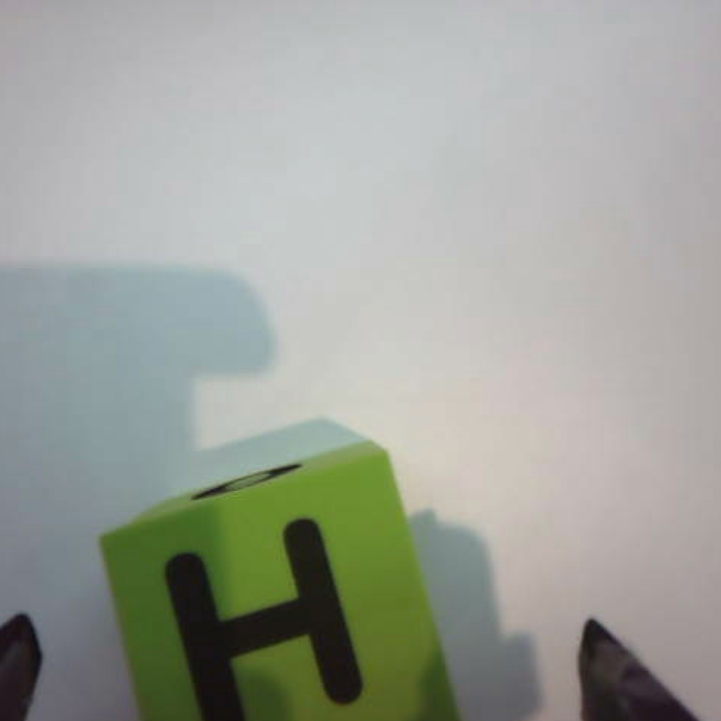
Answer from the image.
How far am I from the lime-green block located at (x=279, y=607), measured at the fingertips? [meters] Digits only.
0.021

